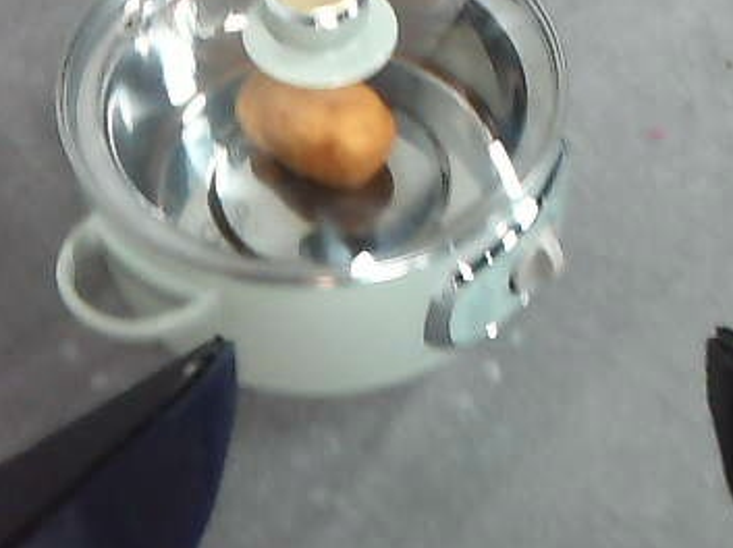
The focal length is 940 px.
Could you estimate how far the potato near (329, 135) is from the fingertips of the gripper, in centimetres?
38.2

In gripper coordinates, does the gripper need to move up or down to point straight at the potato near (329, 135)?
down

